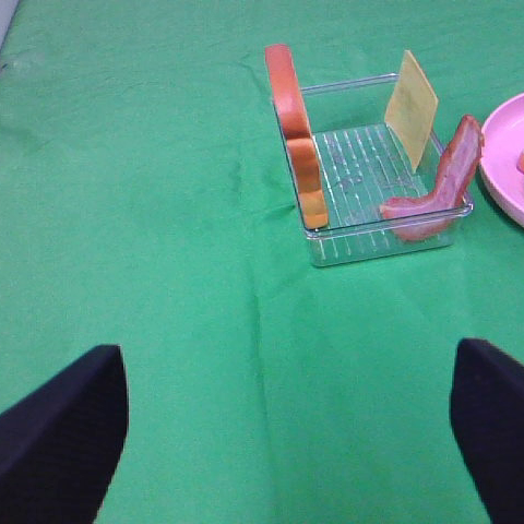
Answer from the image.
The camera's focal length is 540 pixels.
Left or right: which direction should I push the bacon strip @ [460, 158] to close its gap with the photo's centre line? left
In a sideways sweep starting at the far right edge of the camera view, does the gripper line up with the bacon strip @ [460, 158] after or before its current spot? before
